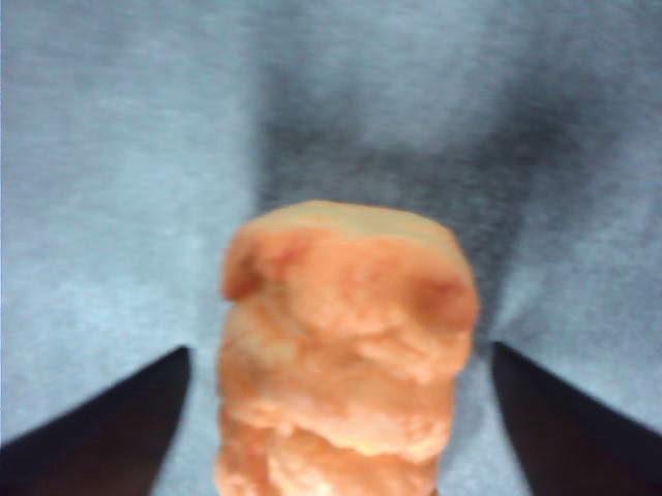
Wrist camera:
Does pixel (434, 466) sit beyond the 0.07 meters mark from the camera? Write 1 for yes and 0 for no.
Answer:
1
